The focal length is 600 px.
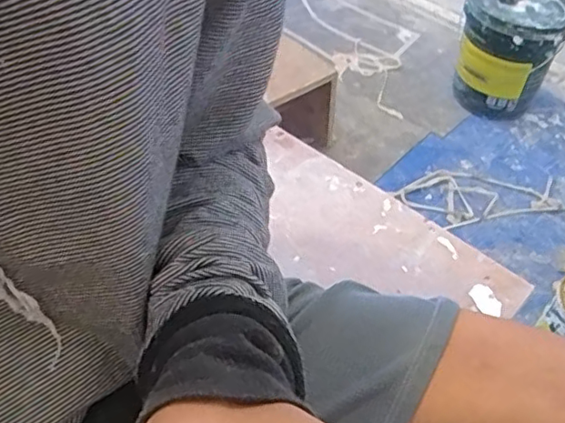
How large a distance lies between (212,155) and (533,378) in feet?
0.858

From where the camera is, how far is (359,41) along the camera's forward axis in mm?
1841

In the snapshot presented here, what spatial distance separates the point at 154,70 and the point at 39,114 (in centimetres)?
4.8

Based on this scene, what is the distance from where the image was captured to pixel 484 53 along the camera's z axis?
1.500m

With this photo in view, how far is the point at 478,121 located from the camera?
5.366ft

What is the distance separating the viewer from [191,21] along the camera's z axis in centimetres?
27.7

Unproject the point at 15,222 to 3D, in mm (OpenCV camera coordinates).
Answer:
(-115, 5, 281)

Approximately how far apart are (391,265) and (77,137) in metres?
0.417

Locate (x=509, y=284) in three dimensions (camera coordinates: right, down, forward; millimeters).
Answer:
(236, 76, 598)

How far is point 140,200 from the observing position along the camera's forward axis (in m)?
0.284

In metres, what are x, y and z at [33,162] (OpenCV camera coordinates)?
(-0.101, -0.020, 0.266)

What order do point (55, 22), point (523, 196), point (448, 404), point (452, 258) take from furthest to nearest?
point (523, 196) > point (452, 258) > point (448, 404) > point (55, 22)

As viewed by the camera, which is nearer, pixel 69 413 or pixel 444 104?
pixel 69 413

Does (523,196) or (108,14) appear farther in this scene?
(523,196)

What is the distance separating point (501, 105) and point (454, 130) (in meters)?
0.152

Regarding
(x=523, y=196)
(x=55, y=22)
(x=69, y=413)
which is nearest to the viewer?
(x=55, y=22)

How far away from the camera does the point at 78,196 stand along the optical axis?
0.896 ft

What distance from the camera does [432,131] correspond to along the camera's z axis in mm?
1608

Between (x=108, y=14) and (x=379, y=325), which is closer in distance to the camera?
(x=108, y=14)

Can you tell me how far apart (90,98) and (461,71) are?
58.55 inches

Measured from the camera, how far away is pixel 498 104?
5.320 feet

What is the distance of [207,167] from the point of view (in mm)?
363

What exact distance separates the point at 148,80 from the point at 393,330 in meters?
0.250
